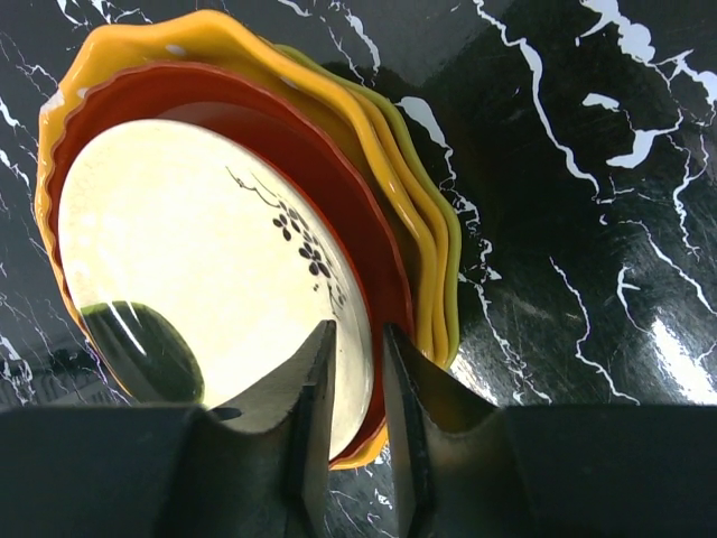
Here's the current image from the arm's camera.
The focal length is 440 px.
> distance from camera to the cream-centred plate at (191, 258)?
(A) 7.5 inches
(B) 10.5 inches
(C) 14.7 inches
A
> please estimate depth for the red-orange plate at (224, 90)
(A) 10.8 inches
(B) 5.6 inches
B
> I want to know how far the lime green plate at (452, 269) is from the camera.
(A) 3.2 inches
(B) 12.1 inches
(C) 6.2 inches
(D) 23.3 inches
C
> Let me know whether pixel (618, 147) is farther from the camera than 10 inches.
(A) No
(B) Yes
A
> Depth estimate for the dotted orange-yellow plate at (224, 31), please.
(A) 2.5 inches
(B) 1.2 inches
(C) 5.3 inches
C
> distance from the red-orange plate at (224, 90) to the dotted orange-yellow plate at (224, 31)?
0.7 inches
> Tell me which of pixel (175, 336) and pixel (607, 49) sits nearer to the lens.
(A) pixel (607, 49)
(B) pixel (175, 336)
A
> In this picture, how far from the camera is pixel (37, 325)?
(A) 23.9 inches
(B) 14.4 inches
B
